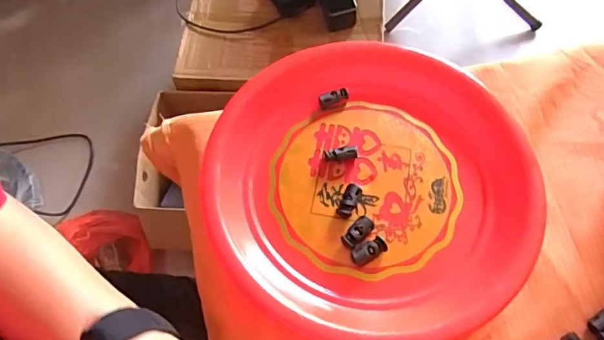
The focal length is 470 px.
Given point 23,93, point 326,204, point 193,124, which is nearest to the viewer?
point 326,204

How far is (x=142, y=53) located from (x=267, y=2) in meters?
0.44

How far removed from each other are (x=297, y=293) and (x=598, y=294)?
0.23 meters

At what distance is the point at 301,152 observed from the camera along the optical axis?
15.92 inches

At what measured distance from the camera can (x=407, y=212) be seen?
382 mm

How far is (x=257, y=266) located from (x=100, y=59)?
3.384 ft

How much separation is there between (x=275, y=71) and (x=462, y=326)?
255mm

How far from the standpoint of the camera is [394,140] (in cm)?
41.1

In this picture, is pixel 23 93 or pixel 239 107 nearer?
pixel 239 107

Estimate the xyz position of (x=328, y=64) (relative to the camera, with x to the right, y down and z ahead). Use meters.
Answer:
(0.024, -0.095, 0.426)

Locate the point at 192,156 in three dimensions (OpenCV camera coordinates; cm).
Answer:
(-10.3, -1.3, 43.6)

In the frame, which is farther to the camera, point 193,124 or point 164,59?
point 164,59

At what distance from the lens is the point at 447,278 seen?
14.02 inches

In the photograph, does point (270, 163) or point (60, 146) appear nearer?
point (270, 163)

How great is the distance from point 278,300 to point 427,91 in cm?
22.0

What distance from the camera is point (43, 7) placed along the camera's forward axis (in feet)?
3.76

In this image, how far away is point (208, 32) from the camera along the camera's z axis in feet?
2.90

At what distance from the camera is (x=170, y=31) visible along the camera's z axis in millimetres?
1172

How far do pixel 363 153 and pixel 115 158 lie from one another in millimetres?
1047

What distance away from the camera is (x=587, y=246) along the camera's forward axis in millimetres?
388

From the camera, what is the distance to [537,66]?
45.6 cm

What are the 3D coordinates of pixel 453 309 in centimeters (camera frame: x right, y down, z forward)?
(10.6, 9.8, 33.6)

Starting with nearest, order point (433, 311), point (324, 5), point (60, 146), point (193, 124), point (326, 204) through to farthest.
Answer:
point (433, 311) → point (326, 204) → point (193, 124) → point (324, 5) → point (60, 146)
